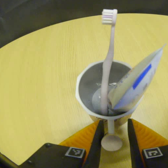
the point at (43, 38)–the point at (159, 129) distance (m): 0.479
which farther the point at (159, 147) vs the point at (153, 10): point at (153, 10)
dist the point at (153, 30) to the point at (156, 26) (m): 0.053
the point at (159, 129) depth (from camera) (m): 0.163
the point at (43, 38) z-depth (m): 0.349
